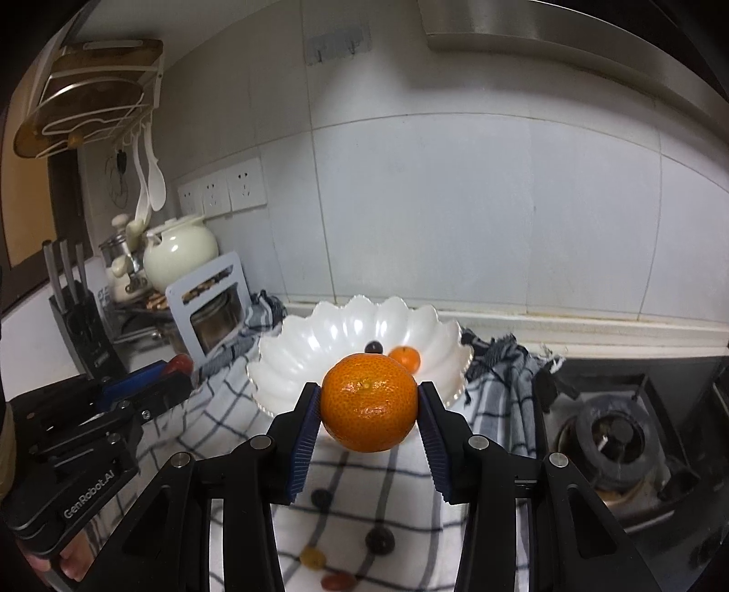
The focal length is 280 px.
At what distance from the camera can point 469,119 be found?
0.304 metres

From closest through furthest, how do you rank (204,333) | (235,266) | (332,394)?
1. (332,394)
2. (204,333)
3. (235,266)

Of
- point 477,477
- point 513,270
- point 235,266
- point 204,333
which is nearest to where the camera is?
point 477,477

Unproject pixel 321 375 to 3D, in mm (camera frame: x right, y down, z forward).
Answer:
(-69, 91, 399)

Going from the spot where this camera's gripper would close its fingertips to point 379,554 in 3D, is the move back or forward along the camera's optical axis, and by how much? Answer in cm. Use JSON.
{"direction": "forward", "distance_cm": 4.8}

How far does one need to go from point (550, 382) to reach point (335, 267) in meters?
0.380

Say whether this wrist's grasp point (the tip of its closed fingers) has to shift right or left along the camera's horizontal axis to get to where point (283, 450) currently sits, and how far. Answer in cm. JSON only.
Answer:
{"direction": "left", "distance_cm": 2.7}

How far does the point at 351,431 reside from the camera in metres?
0.104

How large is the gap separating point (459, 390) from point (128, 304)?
0.635 metres

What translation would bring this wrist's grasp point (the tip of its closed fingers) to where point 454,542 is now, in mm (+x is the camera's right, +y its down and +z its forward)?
(75, 166, 49)

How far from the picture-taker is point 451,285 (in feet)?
1.442

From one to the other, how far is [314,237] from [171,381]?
1.256 feet

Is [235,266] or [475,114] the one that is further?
[235,266]

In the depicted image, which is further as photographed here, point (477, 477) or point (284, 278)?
point (284, 278)

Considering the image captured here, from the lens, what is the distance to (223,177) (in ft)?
1.461

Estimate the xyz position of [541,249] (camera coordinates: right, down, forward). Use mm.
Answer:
(263, -97, 364)

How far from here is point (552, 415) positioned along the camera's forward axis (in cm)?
27.3

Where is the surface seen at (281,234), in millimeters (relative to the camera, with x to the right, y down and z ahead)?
(-158, -143, 481)

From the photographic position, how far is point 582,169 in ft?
0.919

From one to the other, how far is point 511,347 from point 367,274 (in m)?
0.260

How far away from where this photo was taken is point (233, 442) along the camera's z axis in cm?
30.2

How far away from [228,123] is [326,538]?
0.638m

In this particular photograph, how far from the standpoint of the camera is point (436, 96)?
30.0 cm

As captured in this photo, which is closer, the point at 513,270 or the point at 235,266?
the point at 513,270

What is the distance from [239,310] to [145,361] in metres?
0.270

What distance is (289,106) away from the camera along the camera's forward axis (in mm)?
356

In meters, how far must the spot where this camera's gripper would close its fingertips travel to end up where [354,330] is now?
0.327
